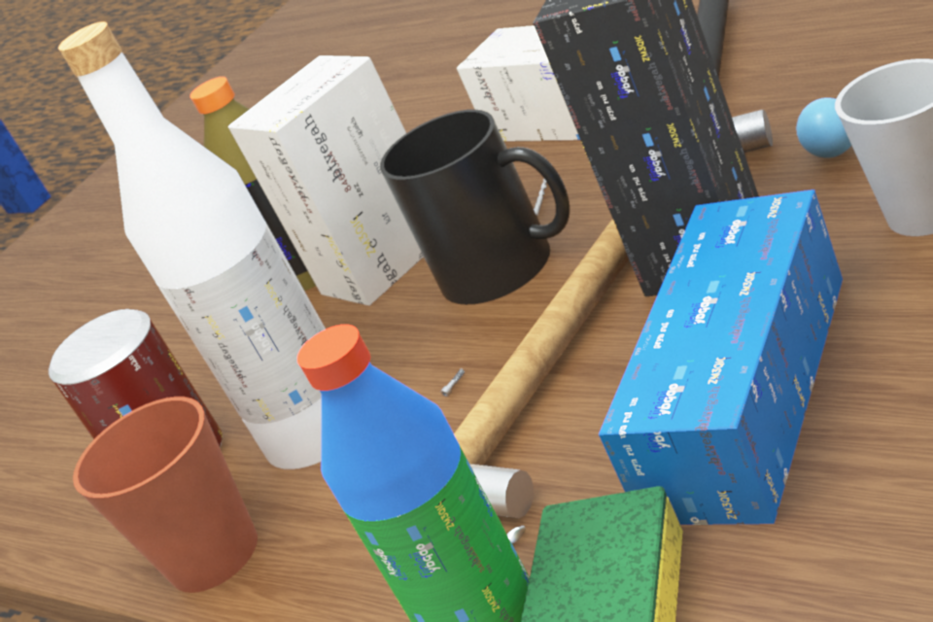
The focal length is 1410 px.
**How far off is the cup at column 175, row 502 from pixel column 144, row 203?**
17.4 cm

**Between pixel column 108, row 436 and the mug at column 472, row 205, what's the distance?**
28.1 cm

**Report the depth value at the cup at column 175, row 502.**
80.6 cm

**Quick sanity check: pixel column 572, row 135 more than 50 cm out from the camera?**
yes

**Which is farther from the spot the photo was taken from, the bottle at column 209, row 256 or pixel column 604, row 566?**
the bottle at column 209, row 256

